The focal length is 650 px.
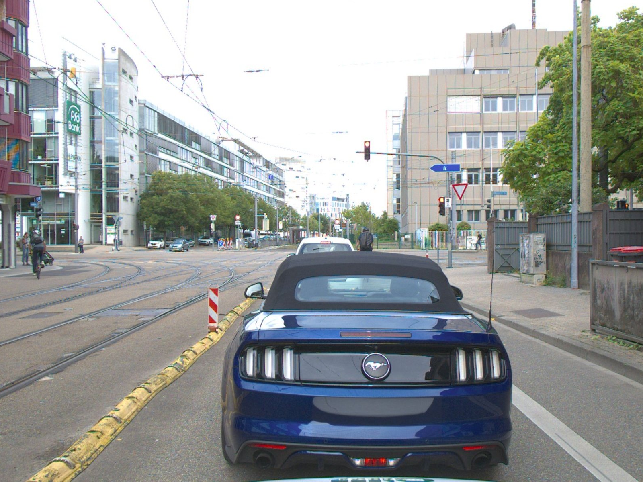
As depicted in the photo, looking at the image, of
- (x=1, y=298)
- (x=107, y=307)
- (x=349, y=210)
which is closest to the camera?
(x=107, y=307)

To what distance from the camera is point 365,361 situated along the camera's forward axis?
11.3 ft

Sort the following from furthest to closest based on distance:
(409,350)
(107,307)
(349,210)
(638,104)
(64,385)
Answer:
(349,210), (638,104), (107,307), (64,385), (409,350)

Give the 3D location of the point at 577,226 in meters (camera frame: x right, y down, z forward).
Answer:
(6.32, -0.33, 15.81)

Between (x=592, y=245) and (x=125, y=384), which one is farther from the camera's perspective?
(x=592, y=245)

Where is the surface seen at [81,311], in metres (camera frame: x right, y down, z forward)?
(-4.96, 1.39, 13.68)

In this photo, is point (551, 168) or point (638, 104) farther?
point (551, 168)

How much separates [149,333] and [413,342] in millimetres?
7587

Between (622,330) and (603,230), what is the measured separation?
6.56 m

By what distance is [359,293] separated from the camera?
6368mm

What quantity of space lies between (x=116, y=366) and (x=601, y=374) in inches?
222

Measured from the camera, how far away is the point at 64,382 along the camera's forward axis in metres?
6.92

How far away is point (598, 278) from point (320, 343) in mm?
7051

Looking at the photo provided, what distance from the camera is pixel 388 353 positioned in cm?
353

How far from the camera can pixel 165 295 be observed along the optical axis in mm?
17163

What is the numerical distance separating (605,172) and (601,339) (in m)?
23.0

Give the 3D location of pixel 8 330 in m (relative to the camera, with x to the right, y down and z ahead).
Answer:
(-5.18, 1.42, 10.98)

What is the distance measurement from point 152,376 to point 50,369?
1.39 m

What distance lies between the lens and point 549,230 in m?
18.1

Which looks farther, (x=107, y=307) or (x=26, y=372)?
(x=107, y=307)

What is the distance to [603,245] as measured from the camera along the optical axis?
47.9 ft

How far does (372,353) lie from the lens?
11.6 feet

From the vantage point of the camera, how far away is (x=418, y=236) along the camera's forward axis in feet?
260
